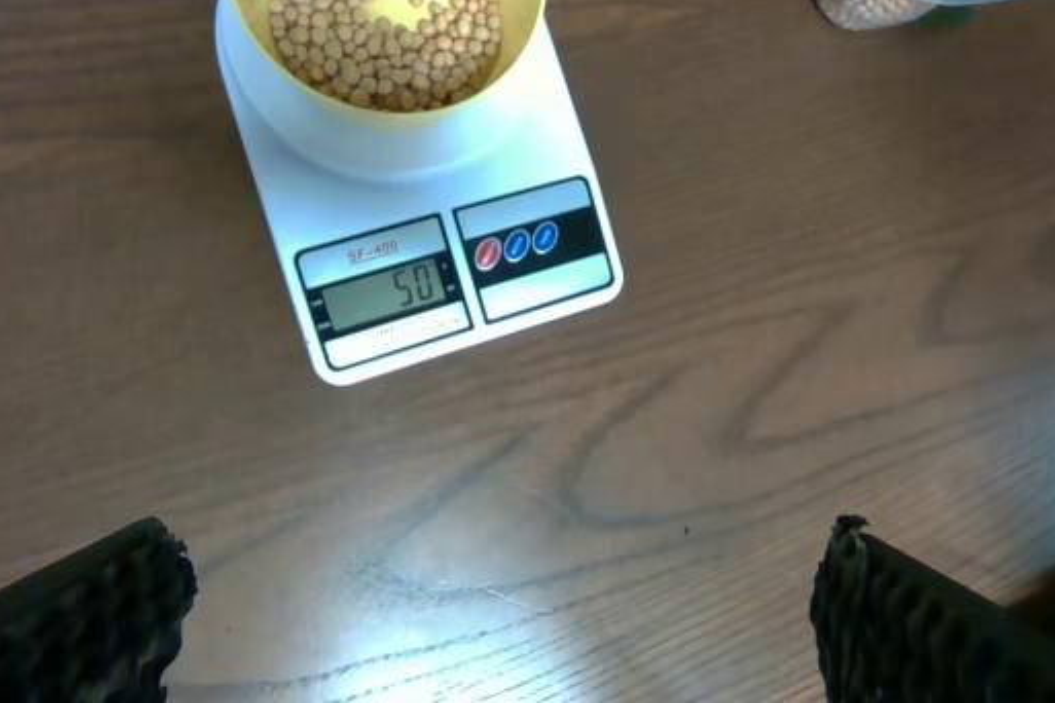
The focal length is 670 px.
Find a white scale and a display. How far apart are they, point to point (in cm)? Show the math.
White scale: pixel (455, 257), depth ≈ 30.8 cm
Display: pixel (365, 301), depth ≈ 29.9 cm
Offset in the image plane ≈ 4.5 cm
Depth offset = 30.8 - 29.9 = 0.9 cm
Total distance = √(offset in the image plane² + depth offset²) = √(4.5² + 0.9²) = 4.6 cm
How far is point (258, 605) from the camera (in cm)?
29.4
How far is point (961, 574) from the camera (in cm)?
36.8
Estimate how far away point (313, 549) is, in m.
0.301
